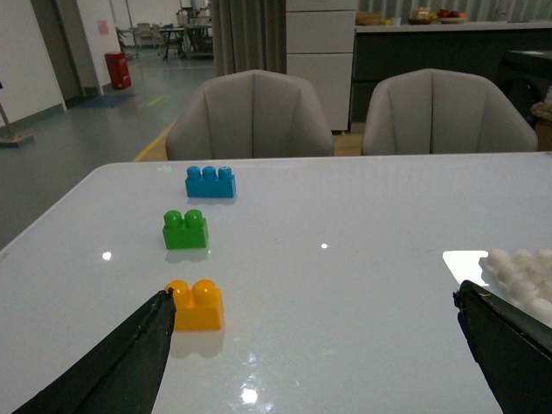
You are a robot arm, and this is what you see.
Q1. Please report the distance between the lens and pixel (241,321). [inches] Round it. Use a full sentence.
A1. Seen from the camera, pixel (241,321) lies at a depth of 17 in.

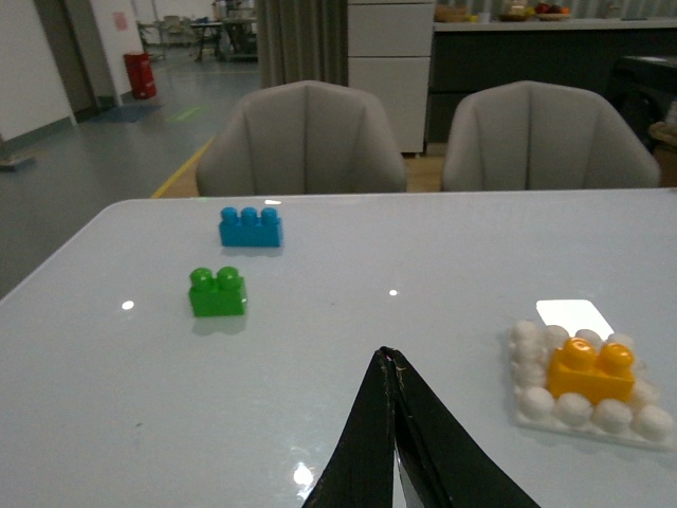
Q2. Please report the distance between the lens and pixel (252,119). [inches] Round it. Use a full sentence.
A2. Seen from the camera, pixel (252,119) lies at a depth of 39 in.

